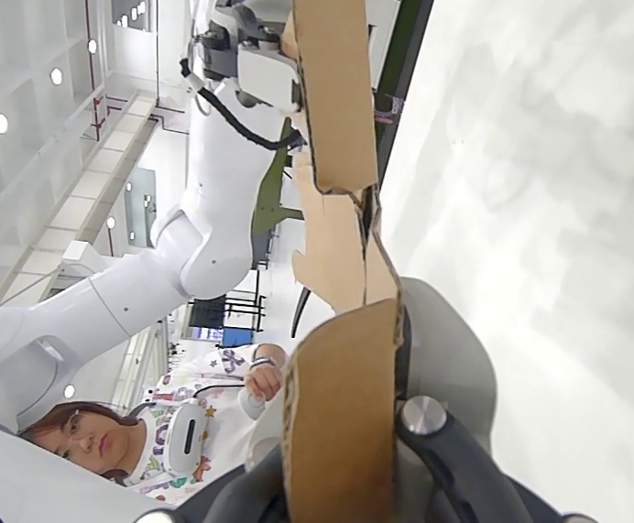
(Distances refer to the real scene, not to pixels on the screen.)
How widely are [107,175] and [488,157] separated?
6833 mm

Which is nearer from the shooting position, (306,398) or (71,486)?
(306,398)

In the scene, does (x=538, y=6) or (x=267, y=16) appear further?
(x=538, y=6)

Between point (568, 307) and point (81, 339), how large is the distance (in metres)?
0.542

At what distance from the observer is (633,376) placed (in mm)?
213

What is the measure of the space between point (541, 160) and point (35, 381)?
58.9 centimetres

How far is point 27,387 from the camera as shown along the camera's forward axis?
53.6 cm

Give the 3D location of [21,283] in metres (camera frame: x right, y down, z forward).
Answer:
(-3.407, 0.262, 5.524)

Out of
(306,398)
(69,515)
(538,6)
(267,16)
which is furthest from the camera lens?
(69,515)

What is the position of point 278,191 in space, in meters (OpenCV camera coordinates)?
(-0.092, -0.168, 1.110)

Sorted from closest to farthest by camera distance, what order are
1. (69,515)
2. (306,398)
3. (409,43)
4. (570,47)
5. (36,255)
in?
(306,398)
(570,47)
(69,515)
(409,43)
(36,255)

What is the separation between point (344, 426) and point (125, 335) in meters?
0.571

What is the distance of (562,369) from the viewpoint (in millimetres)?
273

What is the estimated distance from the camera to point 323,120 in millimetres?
108

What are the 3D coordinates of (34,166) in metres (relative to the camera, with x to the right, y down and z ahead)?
(-3.519, -1.181, 6.081)

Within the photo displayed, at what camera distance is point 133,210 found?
645.5 cm

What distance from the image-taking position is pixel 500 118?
1.259 ft

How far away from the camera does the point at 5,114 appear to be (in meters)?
5.619

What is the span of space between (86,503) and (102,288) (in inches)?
10.13

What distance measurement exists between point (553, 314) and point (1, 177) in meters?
6.628

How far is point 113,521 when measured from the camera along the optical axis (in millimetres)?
411

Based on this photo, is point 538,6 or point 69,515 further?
point 69,515

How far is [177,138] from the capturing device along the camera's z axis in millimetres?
6698
